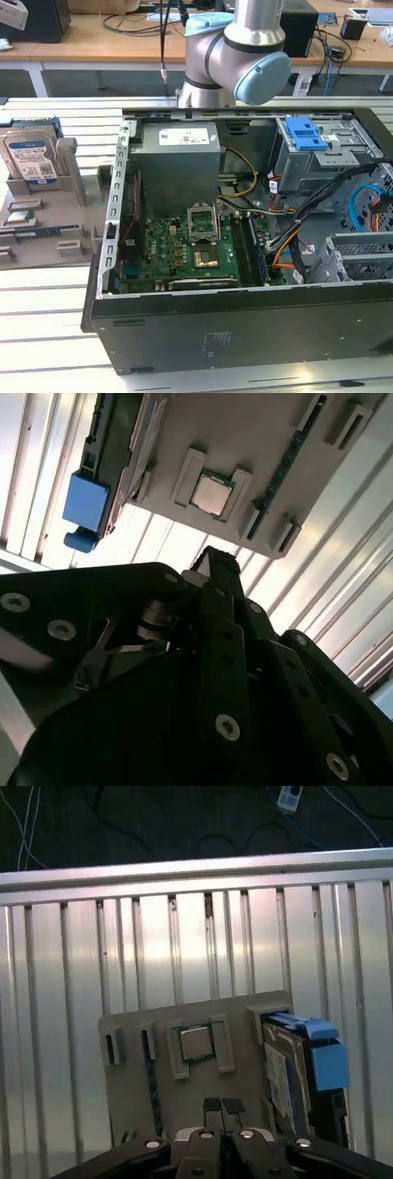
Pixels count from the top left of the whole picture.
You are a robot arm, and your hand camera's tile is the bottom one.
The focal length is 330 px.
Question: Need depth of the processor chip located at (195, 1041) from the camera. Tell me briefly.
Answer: It's 13.2 inches away.

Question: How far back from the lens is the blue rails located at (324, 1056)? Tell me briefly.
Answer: Looks like 7.6 inches.

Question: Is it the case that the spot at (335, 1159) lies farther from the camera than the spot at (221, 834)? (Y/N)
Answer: N

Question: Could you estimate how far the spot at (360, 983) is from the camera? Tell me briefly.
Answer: 14.1 inches.

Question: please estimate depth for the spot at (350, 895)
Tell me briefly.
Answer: 14.3 inches or so.

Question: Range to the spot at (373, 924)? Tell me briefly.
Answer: It's 14.1 inches away.

